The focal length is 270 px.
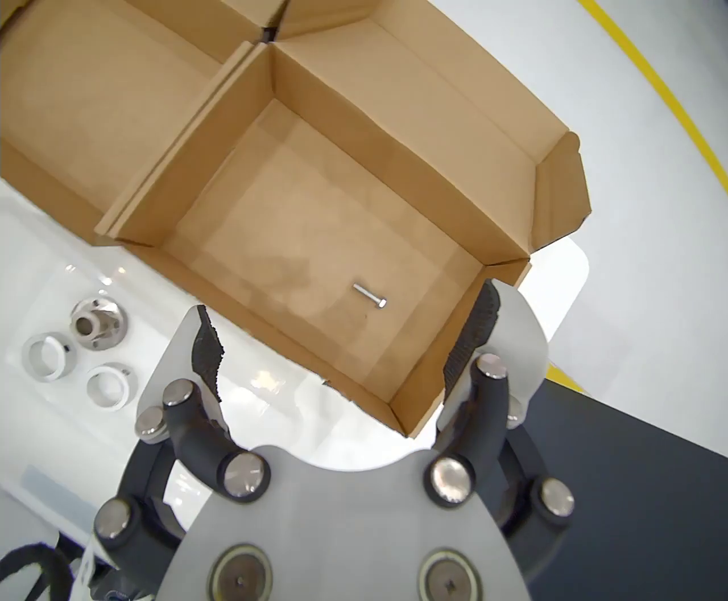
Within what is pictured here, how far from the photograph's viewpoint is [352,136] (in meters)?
0.274

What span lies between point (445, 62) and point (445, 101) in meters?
0.083

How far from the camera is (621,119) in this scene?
3.756 ft

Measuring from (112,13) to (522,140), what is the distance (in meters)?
0.520

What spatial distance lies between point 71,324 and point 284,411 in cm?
22.8

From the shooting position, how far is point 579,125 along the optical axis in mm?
1124

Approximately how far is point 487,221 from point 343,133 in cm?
17.0

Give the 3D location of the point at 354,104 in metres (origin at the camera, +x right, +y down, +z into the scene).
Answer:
(0.003, -0.169, 0.236)

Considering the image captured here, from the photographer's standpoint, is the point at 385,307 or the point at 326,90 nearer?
the point at 326,90

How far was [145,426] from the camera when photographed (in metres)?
0.075

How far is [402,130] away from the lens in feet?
0.812

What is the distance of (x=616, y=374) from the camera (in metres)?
1.224

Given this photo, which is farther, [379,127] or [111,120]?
[111,120]

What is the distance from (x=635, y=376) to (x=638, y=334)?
0.213 m

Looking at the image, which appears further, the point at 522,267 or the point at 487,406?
the point at 522,267

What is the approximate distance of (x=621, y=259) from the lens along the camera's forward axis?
1.169m

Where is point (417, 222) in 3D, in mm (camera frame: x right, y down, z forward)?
(77, -83, 315)

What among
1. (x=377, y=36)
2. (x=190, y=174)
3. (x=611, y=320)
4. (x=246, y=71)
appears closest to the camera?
(x=246, y=71)

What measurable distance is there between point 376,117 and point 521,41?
144.6 cm

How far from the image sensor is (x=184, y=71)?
0.274 meters

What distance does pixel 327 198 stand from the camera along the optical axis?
0.991ft

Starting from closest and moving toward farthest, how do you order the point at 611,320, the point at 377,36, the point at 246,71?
the point at 246,71 → the point at 377,36 → the point at 611,320

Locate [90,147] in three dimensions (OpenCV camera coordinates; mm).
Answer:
(-266, -151, 264)
